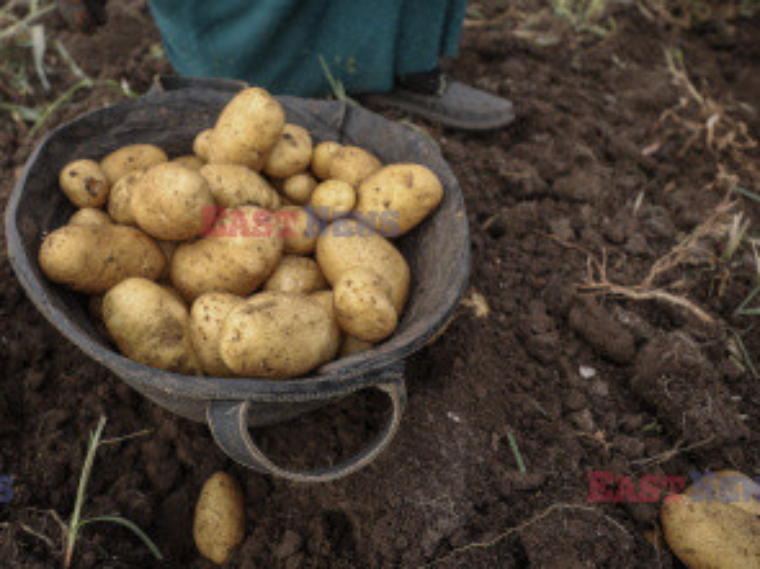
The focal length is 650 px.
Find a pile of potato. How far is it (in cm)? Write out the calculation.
Position in the image: (240, 248)
Edge pixels: (39, 253), (441, 196)
Size in pixels = sqrt((441 - 39)^2 + (253 - 196)^2) = 406 px
Physical size: about 35.3 cm
Distance = focal length * physical size / size in pixels = 650 * 35.3 / 406 = 56.5 cm
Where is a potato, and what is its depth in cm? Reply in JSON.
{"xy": [727, 547], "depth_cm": 46.0}
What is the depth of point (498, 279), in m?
0.666
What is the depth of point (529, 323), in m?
0.627
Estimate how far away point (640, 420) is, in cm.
55.9
